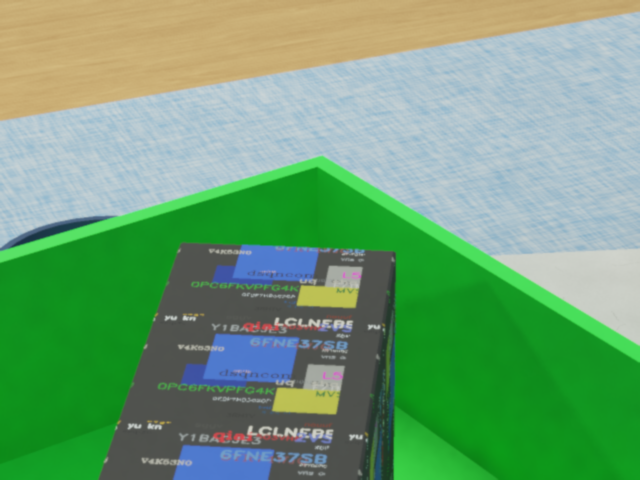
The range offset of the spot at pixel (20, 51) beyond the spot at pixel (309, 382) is 2066 millimetres.
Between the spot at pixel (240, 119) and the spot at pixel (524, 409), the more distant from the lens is the spot at pixel (240, 119).
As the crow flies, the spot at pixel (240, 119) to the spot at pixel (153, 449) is 433 millimetres.
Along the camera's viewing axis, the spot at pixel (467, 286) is 674 millimetres out.
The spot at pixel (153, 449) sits 536 millimetres from the camera.
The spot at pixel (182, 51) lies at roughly 2626 millimetres from the camera.
